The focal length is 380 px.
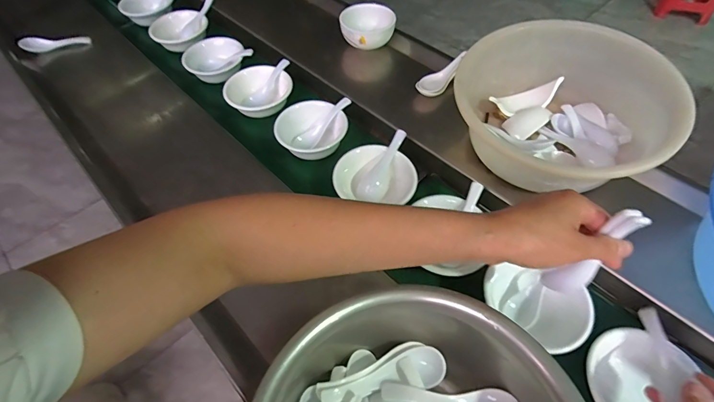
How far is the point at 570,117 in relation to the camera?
0.545 meters

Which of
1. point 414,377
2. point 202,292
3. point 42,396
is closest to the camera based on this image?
point 42,396

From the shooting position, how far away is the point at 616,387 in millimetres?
399

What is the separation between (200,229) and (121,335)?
0.263 ft

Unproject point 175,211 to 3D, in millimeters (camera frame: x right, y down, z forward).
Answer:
(-132, 8, 275)

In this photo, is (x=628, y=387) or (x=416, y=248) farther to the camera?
(x=628, y=387)

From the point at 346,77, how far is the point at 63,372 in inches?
25.55

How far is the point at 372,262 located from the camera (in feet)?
0.965

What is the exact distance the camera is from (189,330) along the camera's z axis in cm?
132.3

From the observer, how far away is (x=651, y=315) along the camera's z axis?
40.2 centimetres

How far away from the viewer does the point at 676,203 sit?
20.60 inches

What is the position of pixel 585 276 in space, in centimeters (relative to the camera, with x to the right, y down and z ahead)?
(20.2, 6.6, 33.4)

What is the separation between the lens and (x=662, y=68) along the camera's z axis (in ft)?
1.545

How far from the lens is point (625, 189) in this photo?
582mm

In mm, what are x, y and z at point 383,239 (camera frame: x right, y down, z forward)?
(20, 29, 280)

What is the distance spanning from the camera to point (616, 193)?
1.929 feet

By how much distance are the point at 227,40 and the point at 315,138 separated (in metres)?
0.331

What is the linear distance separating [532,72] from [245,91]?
486 millimetres

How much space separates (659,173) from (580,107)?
0.141 meters

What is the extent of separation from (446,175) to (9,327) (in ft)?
1.681

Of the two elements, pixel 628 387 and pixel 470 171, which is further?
pixel 470 171

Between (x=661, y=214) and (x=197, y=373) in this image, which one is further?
(x=197, y=373)

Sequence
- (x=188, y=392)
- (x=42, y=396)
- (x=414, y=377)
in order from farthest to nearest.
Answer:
(x=188, y=392)
(x=414, y=377)
(x=42, y=396)
